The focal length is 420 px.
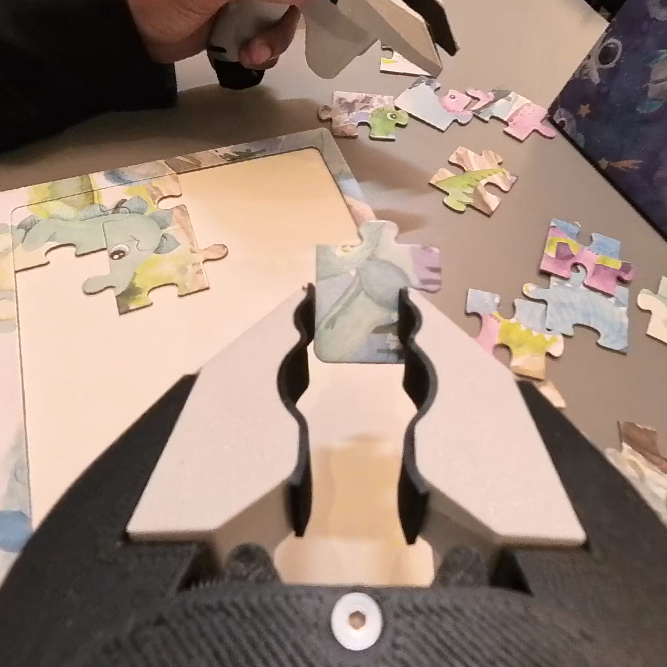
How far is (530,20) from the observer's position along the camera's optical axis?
0.370 m

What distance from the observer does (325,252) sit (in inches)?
6.27

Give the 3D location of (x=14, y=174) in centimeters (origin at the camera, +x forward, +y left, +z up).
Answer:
(26.8, 19.3, 9.7)

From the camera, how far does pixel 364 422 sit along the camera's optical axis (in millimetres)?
205

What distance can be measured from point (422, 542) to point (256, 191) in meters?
0.218

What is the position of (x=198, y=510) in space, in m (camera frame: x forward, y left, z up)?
(0.068, 0.021, -0.027)

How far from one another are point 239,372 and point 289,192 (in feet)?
0.654

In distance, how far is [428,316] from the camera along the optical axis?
114 millimetres

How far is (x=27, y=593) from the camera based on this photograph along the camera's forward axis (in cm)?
5.9

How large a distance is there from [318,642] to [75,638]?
3.0cm

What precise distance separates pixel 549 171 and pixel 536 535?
11.58 inches

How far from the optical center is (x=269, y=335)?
10.8 cm

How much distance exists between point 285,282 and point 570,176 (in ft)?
0.703

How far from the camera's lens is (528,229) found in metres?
0.264

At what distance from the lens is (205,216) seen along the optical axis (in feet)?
0.847

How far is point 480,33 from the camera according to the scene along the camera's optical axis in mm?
358

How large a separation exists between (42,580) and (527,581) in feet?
0.216

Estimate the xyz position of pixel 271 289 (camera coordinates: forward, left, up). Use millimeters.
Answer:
(237, 34, 25)
